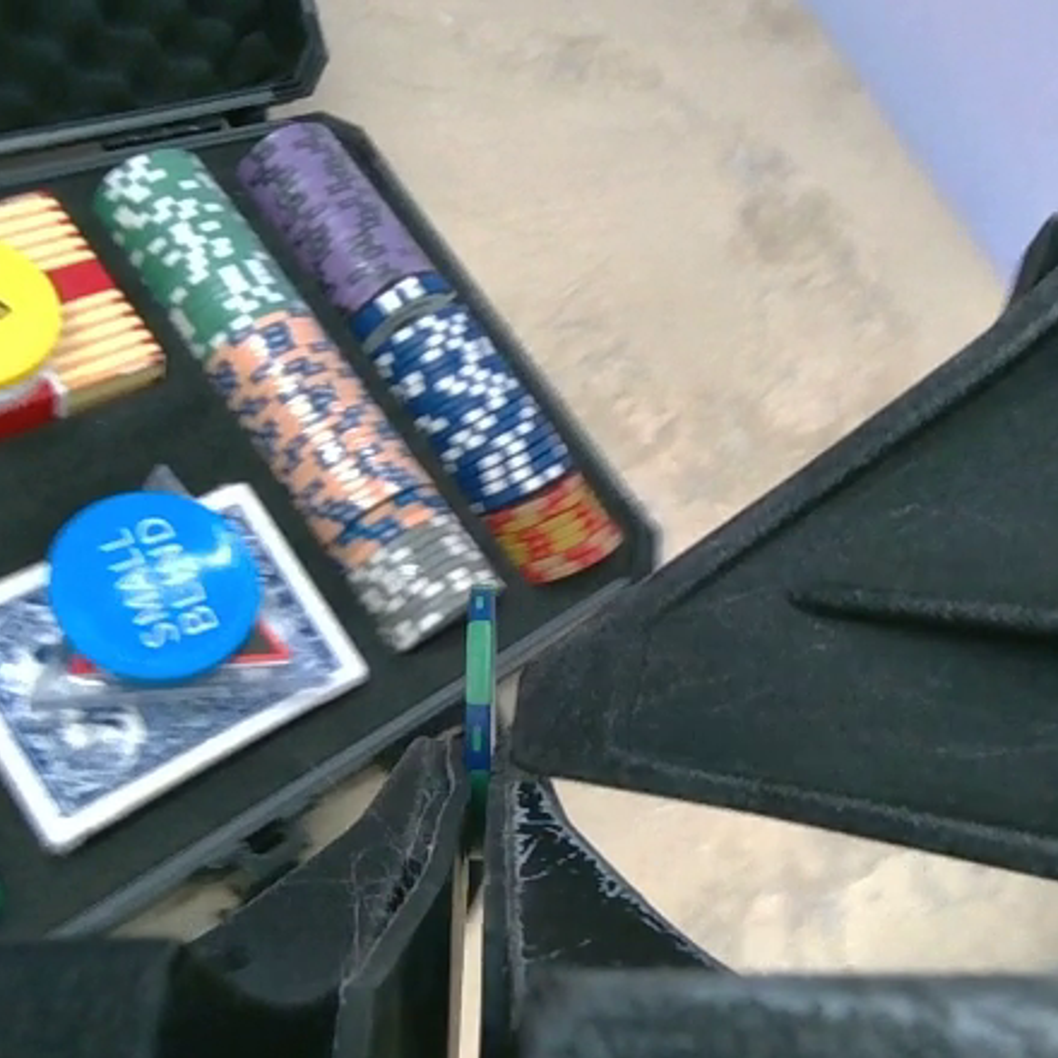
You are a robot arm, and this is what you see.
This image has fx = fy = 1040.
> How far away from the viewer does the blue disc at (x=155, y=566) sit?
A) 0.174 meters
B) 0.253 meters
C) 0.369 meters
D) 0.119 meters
B
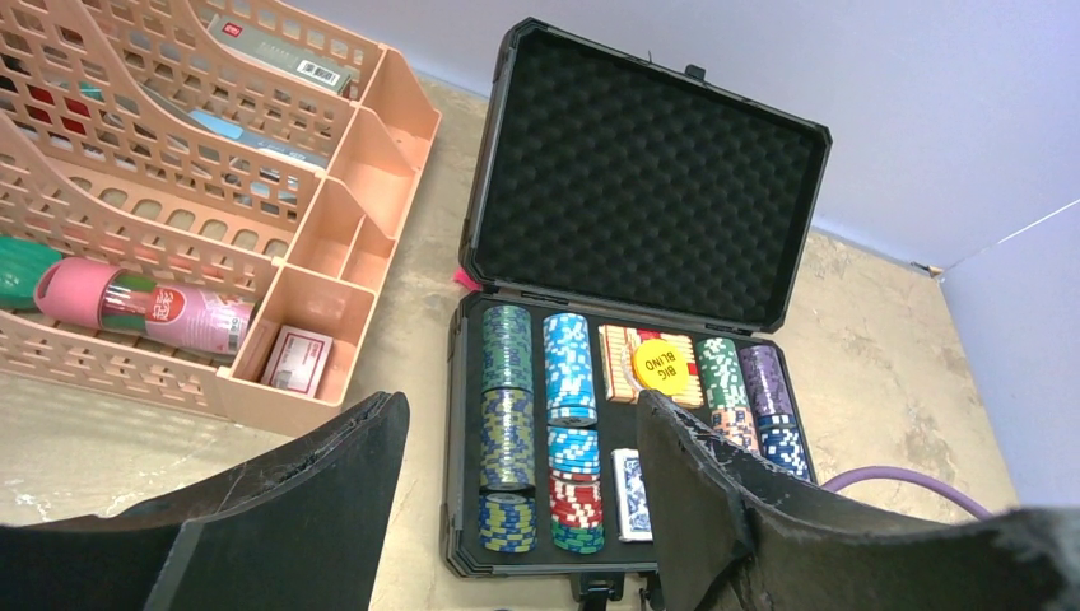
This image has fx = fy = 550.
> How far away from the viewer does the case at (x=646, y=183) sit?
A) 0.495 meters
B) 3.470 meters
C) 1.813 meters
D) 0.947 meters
A
